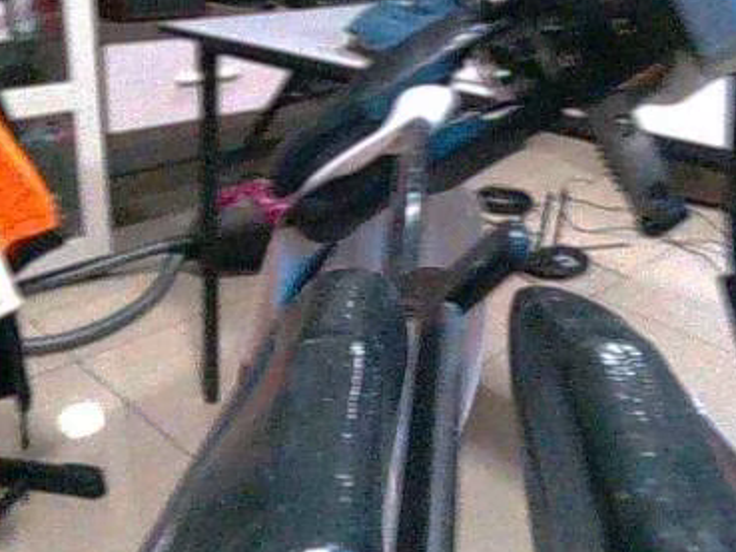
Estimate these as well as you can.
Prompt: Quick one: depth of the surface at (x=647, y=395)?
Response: 7.2 centimeters.

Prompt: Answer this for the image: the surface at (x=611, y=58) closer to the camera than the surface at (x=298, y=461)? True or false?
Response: False.

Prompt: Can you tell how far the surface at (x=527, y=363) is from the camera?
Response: 8.8 centimeters.

